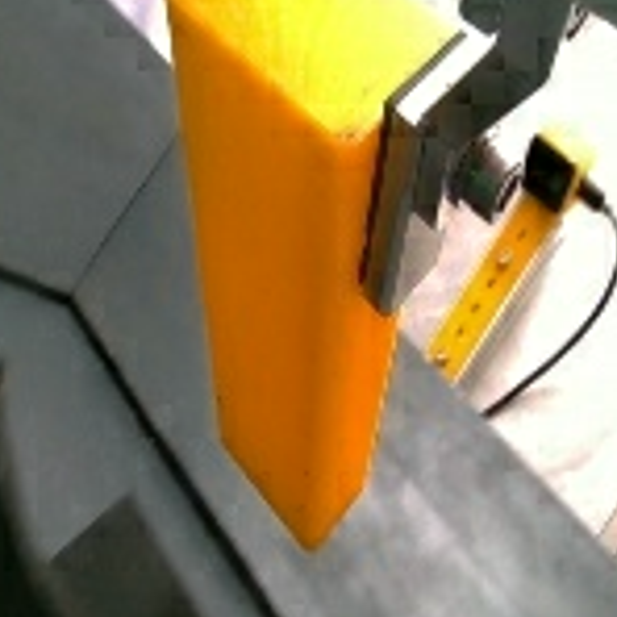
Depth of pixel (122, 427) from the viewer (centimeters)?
43.0
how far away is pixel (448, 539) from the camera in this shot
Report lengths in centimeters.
43.1
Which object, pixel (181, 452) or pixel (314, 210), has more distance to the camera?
pixel (181, 452)
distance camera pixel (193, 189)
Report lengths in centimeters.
15.6
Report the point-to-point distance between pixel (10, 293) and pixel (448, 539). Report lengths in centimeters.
32.2
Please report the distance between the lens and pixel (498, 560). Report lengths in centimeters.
43.0
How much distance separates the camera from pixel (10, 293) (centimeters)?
44.0
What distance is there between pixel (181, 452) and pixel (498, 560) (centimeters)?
21.3
